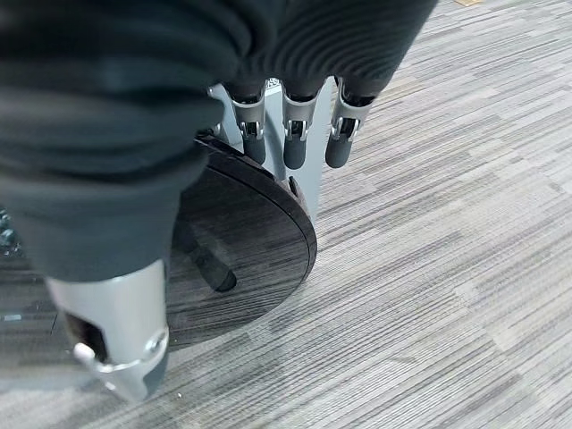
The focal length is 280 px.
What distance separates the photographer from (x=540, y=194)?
0.775 m

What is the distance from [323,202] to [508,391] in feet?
1.792

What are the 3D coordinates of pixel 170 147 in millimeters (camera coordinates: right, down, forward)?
(-18, -14, 50)

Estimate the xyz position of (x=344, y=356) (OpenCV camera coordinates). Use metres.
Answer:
(0.145, 0.259, 0.572)

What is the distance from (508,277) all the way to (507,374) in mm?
217

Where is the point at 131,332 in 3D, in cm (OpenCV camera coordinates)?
(-3.0, 2.2, 6.0)

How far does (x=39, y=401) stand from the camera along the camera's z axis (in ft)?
1.781

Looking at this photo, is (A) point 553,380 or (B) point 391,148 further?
(B) point 391,148

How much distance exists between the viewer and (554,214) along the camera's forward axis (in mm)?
741

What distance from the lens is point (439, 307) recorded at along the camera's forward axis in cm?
61.6

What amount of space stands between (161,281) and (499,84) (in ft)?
4.514

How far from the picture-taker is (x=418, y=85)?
1.016 metres

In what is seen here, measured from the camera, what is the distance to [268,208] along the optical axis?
246 millimetres

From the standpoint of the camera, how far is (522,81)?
3.362ft

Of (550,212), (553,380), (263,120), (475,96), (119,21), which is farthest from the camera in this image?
(475,96)

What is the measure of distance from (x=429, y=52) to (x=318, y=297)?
1.107 m

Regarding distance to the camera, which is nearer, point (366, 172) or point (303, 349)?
point (303, 349)

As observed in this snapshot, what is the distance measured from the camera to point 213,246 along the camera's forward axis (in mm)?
267

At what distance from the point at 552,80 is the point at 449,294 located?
1.026 metres

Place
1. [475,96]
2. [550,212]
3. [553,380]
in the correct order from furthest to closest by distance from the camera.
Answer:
[475,96] → [550,212] → [553,380]

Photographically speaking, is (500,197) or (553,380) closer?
(553,380)

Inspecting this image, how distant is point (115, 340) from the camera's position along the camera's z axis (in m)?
0.059

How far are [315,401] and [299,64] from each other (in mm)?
598
